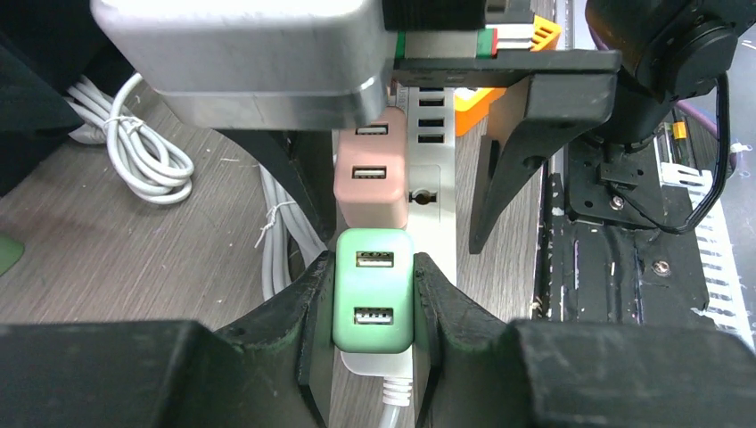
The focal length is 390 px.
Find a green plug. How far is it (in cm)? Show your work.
Position in the image: (373, 327)
Opposite edges: (373, 229), (373, 352)
Size in the image = 352 - 229 = 123 px
Actual size ≈ 3.9 cm
Depth = focal length · actual size / size in the image = 390 · 3.9 / 123 = 12.4 cm
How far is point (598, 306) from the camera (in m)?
0.262
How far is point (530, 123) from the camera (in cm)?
11.0
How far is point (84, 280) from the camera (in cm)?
28.4
